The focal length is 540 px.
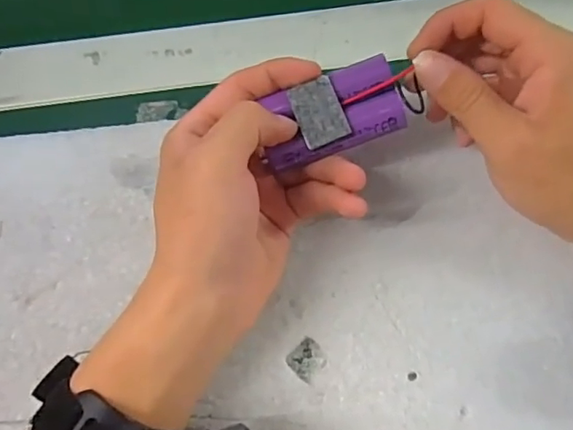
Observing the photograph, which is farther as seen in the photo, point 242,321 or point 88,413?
point 242,321

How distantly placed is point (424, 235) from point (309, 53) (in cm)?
13.0

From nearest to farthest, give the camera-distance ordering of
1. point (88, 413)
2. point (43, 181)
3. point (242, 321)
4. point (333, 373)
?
point (88, 413) < point (242, 321) < point (333, 373) < point (43, 181)

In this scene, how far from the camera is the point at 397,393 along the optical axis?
0.257 metres

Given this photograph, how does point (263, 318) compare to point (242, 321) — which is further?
point (263, 318)

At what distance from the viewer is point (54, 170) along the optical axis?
0.299 metres

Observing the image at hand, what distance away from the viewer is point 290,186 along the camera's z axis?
0.265 meters

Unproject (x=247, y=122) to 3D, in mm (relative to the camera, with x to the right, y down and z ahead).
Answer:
(-15, -38, 220)

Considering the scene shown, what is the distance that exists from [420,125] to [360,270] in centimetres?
8.4

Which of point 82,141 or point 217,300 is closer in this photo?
point 217,300

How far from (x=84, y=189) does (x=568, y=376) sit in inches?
10.26

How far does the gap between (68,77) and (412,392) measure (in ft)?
0.856

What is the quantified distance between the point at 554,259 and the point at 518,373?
0.060 meters

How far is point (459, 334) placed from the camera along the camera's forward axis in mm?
262

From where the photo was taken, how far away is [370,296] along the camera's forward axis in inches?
10.66

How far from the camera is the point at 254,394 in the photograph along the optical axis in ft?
0.863

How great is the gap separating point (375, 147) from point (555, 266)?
110 mm

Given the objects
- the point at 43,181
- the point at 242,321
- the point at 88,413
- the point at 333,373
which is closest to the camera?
the point at 88,413

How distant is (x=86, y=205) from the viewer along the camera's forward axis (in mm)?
291

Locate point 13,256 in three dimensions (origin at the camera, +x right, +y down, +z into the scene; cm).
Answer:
(-13.8, 2.1, 28.5)

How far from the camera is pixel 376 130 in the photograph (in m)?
0.242

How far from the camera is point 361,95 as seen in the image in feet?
0.804

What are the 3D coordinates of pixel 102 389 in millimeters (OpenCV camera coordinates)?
(-69, 66, 212)
